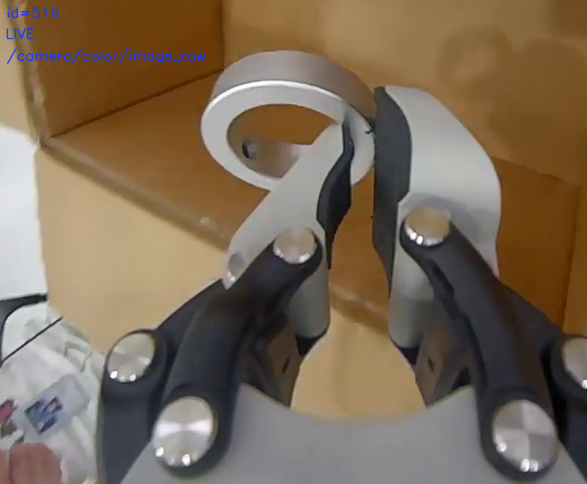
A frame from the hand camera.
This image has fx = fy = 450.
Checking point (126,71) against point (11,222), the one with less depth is point (126,71).
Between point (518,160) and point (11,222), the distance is 265 centimetres.
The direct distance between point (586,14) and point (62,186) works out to 32 centimetres.
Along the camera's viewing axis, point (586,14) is 19 centimetres out.
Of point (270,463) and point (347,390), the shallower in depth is point (270,463).
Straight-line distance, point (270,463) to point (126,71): 31 centimetres.
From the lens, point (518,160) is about 27 centimetres away.
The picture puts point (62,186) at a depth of 29 centimetres.
